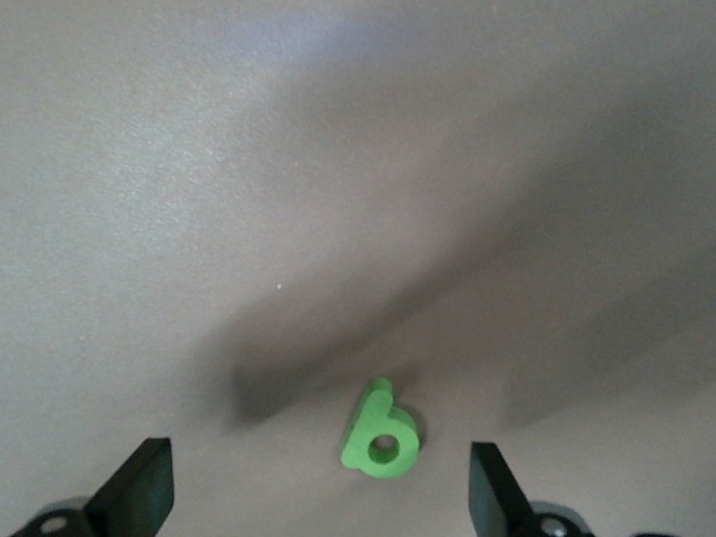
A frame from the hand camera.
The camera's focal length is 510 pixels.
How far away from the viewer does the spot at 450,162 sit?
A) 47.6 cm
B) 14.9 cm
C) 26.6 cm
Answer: B
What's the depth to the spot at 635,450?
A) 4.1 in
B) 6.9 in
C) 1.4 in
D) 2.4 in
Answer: B
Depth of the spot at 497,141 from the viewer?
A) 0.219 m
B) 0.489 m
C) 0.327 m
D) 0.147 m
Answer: D
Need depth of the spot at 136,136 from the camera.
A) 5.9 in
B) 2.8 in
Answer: A
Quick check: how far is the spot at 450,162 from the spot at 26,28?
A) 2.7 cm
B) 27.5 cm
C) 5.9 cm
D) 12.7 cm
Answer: D
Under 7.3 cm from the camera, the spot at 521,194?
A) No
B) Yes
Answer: A
